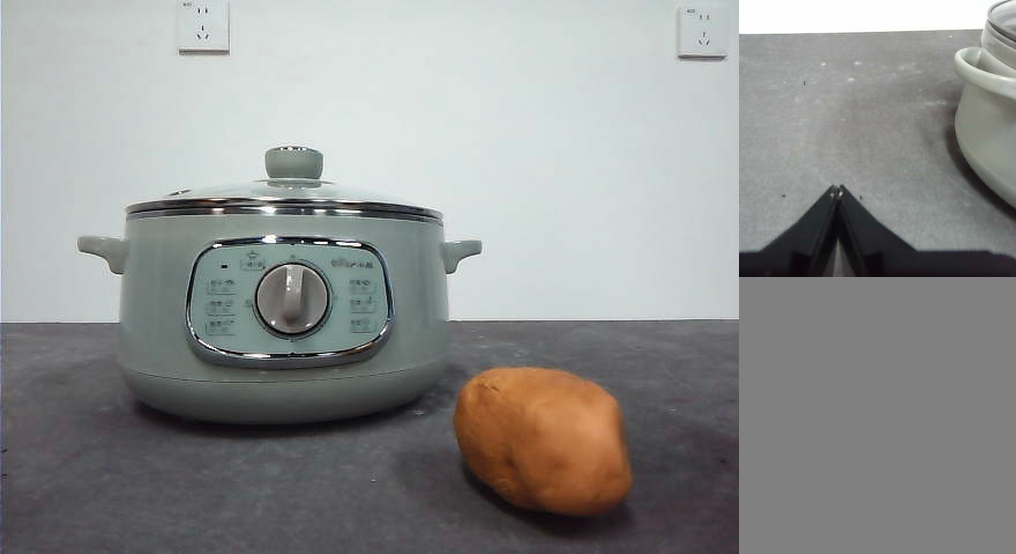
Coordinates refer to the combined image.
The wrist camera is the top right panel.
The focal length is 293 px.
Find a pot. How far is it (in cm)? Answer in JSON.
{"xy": [1004, 109], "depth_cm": 22.1}
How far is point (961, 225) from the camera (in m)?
0.246
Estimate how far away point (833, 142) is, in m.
0.344
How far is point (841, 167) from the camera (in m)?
0.307
